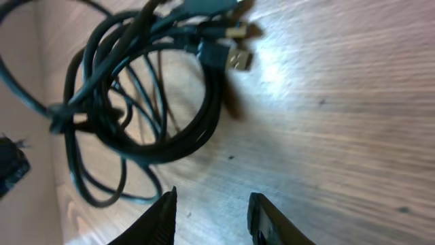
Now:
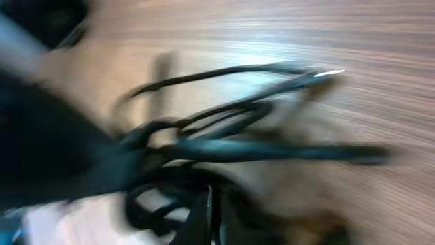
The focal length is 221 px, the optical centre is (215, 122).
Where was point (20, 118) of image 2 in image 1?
moved
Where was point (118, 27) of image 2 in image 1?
[67, 46]
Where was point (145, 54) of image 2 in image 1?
hidden
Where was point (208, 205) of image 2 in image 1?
on the gripper
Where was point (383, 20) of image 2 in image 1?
out of view
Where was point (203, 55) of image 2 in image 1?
hidden
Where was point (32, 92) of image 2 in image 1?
moved
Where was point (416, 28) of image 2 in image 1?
out of view
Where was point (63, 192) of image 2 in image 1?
on the gripper
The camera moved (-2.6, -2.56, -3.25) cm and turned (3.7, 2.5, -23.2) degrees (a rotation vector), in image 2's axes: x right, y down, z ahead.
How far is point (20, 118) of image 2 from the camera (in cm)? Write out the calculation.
Match in image 1: it moved, so can't triangulate
Estimated depth ≈ 8.6 cm
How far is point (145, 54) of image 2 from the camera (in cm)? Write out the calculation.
Match in image 1: hidden, so can't triangulate
Estimated depth ≈ 34.6 cm
